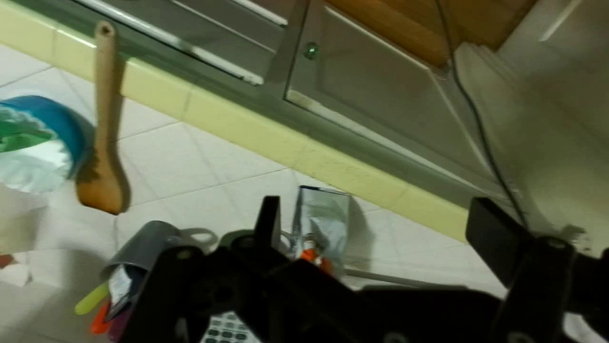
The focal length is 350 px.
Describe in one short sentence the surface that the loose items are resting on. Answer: The items are on a surface of white tiles, like a kitchen counter.
Is the point at x=500, y=47 nearer to the point the photo was taken from than the flat-headed wooden spatula at x=103, y=128? Answer: No
i need the depth for the point at x=53, y=198 Answer: About 0.541 m
So which is further, the point at x=369, y=275 or the point at x=584, y=104? Answer: The point at x=584, y=104
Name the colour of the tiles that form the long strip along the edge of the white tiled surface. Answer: Pale yellow
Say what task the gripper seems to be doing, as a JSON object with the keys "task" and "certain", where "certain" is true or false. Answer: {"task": "reaching towards or handling small items on a cluttered counter", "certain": false}
How far away from the viewer does the point at x=356, y=33 sit? Answer: About 1.134 m
